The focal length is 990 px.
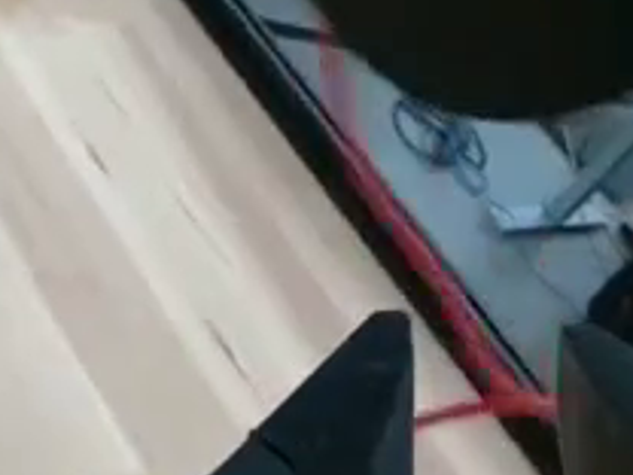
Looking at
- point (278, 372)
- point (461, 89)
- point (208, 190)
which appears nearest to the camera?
point (461, 89)

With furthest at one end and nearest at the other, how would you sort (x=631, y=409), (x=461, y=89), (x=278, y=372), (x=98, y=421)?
(x=278, y=372) → (x=98, y=421) → (x=461, y=89) → (x=631, y=409)

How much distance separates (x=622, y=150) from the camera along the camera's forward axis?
8.896 feet

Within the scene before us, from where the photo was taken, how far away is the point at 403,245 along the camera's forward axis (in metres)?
0.46

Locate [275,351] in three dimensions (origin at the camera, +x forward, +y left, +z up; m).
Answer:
(0.366, 0.014, -0.041)

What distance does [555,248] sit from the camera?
269.4cm

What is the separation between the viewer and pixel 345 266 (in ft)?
1.44

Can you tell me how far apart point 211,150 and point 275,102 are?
6.8cm

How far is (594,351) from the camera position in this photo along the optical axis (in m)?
0.09

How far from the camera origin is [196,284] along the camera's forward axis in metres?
0.36

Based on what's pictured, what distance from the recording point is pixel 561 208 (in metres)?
2.76

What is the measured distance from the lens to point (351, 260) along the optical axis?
0.44 metres

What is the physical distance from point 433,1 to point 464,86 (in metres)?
0.01

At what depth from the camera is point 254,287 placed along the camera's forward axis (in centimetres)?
38.5

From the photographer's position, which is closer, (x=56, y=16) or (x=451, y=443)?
(x=451, y=443)

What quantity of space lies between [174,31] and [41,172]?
0.534 feet

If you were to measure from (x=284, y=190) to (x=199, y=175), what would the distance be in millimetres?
49

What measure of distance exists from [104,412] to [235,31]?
265 millimetres

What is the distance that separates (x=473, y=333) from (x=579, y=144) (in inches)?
123.21

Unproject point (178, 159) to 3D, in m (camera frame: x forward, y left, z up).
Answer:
(0.417, 0.057, 0.033)

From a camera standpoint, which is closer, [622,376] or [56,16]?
[622,376]

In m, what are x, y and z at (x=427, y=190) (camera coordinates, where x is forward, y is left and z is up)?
(2.462, -0.283, 0.120)
